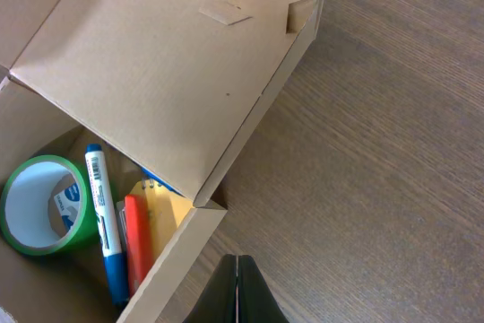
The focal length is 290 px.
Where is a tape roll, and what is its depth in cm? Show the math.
Position in the image: (30, 236)
Edges: (35, 157), (54, 252)
Span in the image = √((54 - 35)² + (252 - 157)²) = 97 px
Actual span ≈ 9.0 cm
Depth = focal length · actual span / span in the image = 290 · 9.0 / 97 = 26.9 cm
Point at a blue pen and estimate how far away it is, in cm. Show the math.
Position in the image: (114, 257)
Edges: (94, 143), (122, 304)
Span in the image = √((122 - 94)² + (304 - 143)²) = 163 px
Actual span ≈ 14.1 cm
Depth = focal length · actual span / span in the image = 290 · 14.1 / 163 = 25.1 cm
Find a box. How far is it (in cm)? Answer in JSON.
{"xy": [152, 75], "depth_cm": 20.8}
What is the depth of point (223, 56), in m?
0.20
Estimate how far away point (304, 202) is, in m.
0.27
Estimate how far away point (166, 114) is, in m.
0.20
